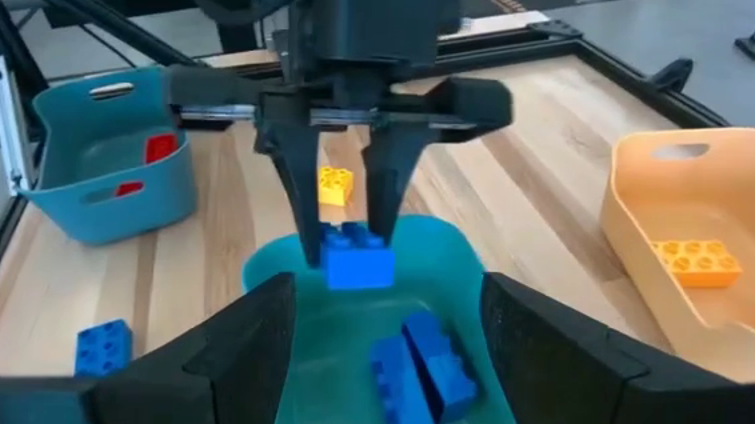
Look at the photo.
**the 3d offset from hand to the blue block at (406, 414) in hand frame
Report lengths in cm.**
right 2.2 cm / down 13.3 cm / forward 9.4 cm

**the 3d offset from hand to the blue brick at (447, 384) in hand frame
Report lengths in cm.**
right 4.8 cm / down 12.6 cm / forward 10.9 cm

**how far is the teal bin at (116, 190) off the gripper centerline, left or right? Report lengths in cm.**
left 20.7 cm

**tcp to the teal bin at (116, 190) along the approach axis, how far
Report lengths in cm.**
24.9 cm

